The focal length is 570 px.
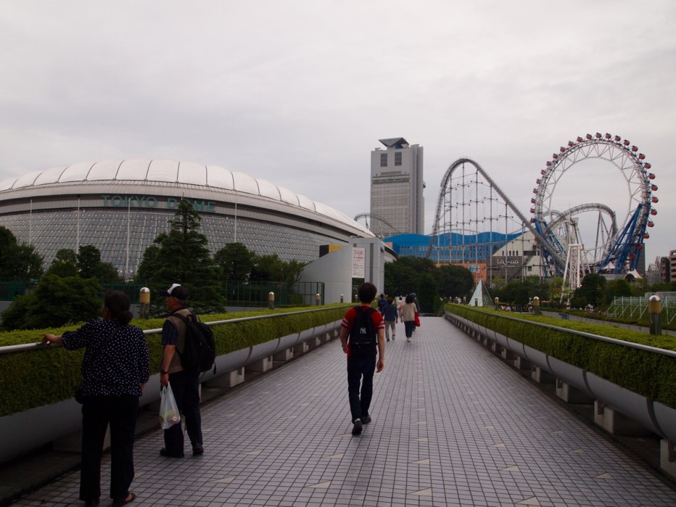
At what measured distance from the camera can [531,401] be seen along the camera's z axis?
827 cm

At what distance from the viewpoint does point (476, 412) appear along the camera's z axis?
743 cm

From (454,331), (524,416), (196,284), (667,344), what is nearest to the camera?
(667,344)

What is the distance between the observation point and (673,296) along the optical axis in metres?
34.8

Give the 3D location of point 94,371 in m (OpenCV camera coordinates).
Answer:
(-1.72, 0.83, 4.02)

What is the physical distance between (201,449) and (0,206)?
6593 centimetres

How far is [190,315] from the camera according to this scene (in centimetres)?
536

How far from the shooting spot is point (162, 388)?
4945 mm

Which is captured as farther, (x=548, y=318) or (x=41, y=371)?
(x=548, y=318)

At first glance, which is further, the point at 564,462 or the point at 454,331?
the point at 454,331

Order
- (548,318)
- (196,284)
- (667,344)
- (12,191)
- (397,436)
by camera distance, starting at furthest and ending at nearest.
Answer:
(12,191) → (196,284) → (548,318) → (397,436) → (667,344)

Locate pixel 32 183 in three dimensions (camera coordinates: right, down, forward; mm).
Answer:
(-32892, -7558, 61375)

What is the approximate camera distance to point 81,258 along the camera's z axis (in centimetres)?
4553

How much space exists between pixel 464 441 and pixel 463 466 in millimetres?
888

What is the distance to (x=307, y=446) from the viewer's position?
5.60m

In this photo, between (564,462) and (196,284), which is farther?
(196,284)

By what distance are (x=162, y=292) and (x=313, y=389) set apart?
4.29 meters

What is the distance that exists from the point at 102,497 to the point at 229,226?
55960 millimetres

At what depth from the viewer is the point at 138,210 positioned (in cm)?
5788

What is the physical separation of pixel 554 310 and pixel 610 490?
149ft

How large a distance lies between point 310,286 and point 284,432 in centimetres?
3044

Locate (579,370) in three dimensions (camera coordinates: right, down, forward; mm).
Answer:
(2889, 1399, 6816)

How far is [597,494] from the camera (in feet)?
14.5
